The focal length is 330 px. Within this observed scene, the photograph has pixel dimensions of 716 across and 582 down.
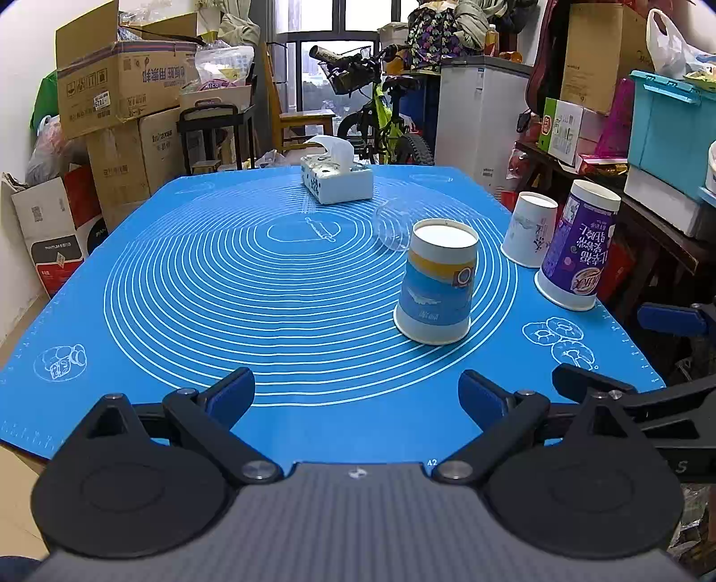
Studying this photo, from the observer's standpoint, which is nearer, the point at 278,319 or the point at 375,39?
the point at 278,319

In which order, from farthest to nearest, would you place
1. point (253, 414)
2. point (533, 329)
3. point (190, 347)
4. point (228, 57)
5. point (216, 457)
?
1. point (228, 57)
2. point (533, 329)
3. point (190, 347)
4. point (253, 414)
5. point (216, 457)

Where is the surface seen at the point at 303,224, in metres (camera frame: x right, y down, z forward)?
(-0.076, -0.094, 0.448)

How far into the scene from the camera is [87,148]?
69.6cm

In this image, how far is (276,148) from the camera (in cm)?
187.5

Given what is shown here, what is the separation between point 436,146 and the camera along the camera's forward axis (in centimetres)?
190.8

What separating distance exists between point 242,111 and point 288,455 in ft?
3.08

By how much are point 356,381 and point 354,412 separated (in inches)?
1.06

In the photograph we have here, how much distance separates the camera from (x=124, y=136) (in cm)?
69.2

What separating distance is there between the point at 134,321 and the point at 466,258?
310 mm

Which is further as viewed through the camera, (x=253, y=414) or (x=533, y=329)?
(x=533, y=329)

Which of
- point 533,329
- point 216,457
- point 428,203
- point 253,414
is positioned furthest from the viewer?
point 428,203

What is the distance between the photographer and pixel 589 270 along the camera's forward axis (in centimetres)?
27.9

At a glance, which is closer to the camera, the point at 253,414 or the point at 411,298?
the point at 253,414

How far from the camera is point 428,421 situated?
0.21 metres

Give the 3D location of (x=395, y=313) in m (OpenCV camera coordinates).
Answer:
(0.032, 0.017, 0.291)

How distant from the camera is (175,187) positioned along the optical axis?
618mm

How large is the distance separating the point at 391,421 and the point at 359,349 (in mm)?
70

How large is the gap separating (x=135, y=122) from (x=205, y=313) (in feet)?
2.53

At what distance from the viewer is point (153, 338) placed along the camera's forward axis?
0.26m

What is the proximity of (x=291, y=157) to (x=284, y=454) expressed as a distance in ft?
8.56

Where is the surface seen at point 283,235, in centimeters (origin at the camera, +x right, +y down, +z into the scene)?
(-9.7, -7.4, 42.0)

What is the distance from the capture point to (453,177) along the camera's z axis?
2.177 feet
